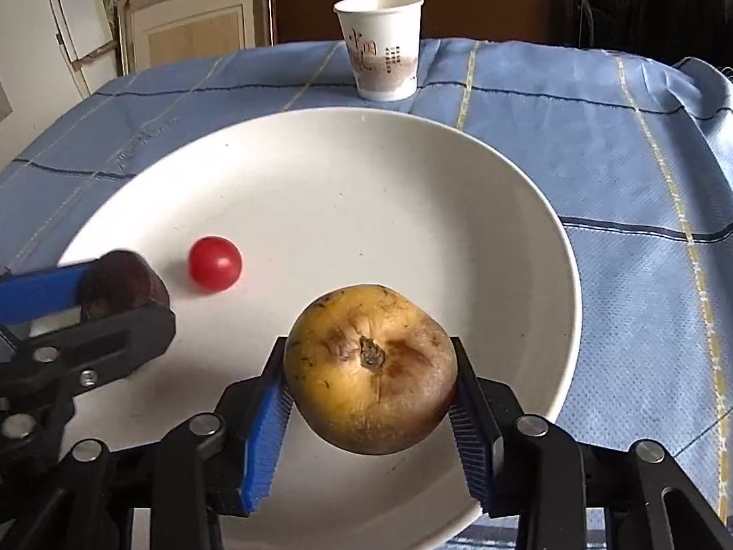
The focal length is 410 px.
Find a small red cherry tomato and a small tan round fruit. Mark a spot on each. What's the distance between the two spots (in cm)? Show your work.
Small red cherry tomato: pixel (214, 261), depth: about 18.1 cm
Small tan round fruit: pixel (369, 366), depth: about 9.2 cm
Gap across the image: about 7.5 cm
Depth gap = 18.1 - 9.2 = 8.9 cm
Total distance = sqrt(gap across the image^2 + depth gap^2) = sqrt(7.5^2 + 8.9^2) = 11.6 cm
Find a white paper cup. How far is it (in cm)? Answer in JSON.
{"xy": [380, 23], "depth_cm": 28.2}
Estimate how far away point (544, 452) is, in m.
0.067
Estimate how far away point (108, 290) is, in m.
0.121
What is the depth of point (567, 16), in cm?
87.5
